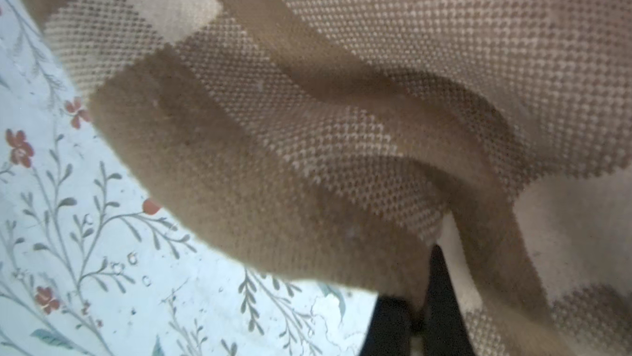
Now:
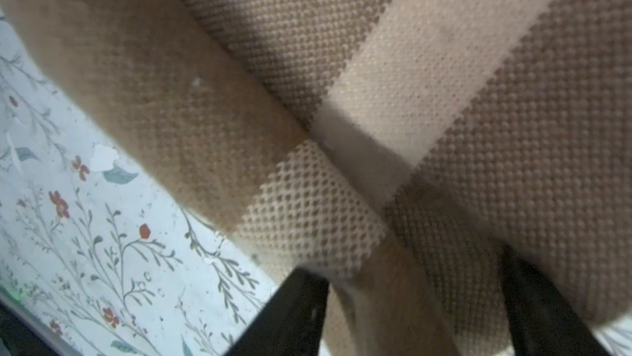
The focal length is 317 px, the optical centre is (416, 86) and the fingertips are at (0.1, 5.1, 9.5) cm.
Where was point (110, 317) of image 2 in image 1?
[46, 299]
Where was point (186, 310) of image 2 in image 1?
[178, 307]
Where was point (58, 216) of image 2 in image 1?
[11, 161]
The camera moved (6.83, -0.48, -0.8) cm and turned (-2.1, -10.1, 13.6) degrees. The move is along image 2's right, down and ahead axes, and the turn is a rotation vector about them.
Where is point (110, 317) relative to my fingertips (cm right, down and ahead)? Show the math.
In image 1: (46, 299)
Lens distortion: small
Without the rotation = (46, 299) rotated by (2.1, 10.1, -13.6) degrees = (208, 314)
Disparity in x = 208 - 110 = 98 px
Pixels from centre = 208 - 416 = -208 px
Depth = (focal length * move right - pixels from centre * move ahead) / disparity = (317 * 6.83 - (-208) * (-0.8)) / 98 = (2165.11 - 166.4) / 98 = 1998.71 / 98 = 20.4 cm
Right of the camera ≈ -19.8 cm
Down from the camera ≈ 13.9 cm
Offset = (right, down, depth) - fingertips = (-19.8, 13.9, 20.4) - (0.1, 5.1, 9.5) = (-19.9, 8.8, 10.9) cm
Would the fingertips close on that exact spot? no
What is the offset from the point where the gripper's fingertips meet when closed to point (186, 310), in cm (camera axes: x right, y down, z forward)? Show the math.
In image 1: (178, 307)
Lens distortion: small
Without the rotation = (178, 307) rotated by (2.1, 10.1, -13.6) degrees = (308, 309)
Disparity in x = 308 - 186 = 122 px
Pixels from centre = 308 - 416 = -108 px
Depth = (focal length * move right - pixels from centre * move ahead) / disparity = (317 * 6.83 - (-108) * (-0.8)) / 122 = (2165.11 - 86.4) / 122 = 2078.71 / 122 = 17.0 cm
Right of the camera ≈ -12.4 cm
Down from the camera ≈ 11.3 cm
Offset = (right, down, depth) - fingertips = (-12.4, 11.3, 17.0) - (0.1, 5.1, 9.5) = (-12.5, 6.2, 7.5) cm
Would the fingertips close on that exact spot? no
